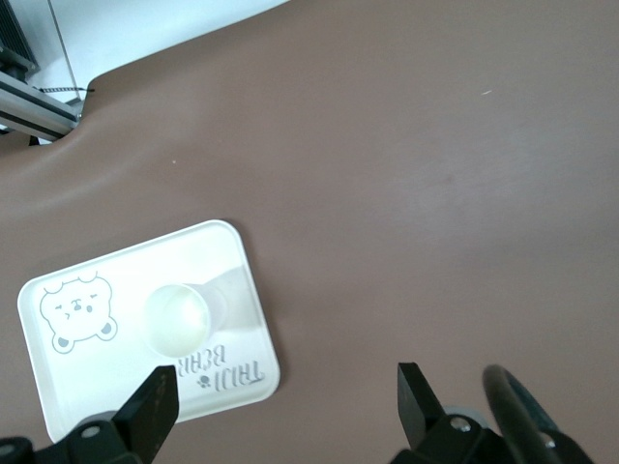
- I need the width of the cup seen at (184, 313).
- 9 cm
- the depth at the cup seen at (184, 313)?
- 46 cm
